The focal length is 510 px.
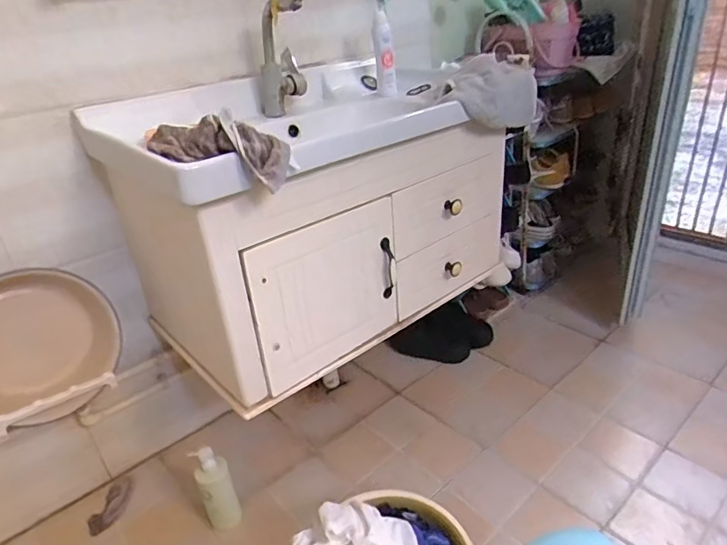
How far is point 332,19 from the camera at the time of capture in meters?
1.301

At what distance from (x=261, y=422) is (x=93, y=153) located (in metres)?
0.809

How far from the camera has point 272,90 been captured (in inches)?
45.23

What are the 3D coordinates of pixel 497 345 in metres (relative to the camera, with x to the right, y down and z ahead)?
(0.487, 0.266, 1.852)

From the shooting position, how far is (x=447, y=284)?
1.219m

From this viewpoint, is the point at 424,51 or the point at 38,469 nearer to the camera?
the point at 38,469

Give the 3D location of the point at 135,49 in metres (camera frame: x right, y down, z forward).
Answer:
(-0.453, -0.443, 1.019)

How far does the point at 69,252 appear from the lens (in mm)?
1061

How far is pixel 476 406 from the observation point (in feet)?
4.898

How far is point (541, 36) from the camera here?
142.1cm

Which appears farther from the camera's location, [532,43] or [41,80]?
[532,43]

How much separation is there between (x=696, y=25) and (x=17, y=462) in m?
1.741

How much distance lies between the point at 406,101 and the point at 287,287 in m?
0.613

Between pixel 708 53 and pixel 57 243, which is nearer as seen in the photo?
pixel 57 243

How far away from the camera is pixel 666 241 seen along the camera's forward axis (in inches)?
86.07

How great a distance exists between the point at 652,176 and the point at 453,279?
2.113 ft

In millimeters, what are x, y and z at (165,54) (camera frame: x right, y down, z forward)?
(-406, -447, 1052)

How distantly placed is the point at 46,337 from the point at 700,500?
1386 mm

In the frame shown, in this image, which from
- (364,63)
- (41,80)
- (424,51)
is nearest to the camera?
(41,80)

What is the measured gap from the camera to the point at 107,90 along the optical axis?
100.7cm

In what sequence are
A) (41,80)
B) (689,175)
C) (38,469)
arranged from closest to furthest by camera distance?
(41,80)
(38,469)
(689,175)

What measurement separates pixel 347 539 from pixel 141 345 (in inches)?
25.56

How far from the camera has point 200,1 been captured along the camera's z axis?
106.4 cm
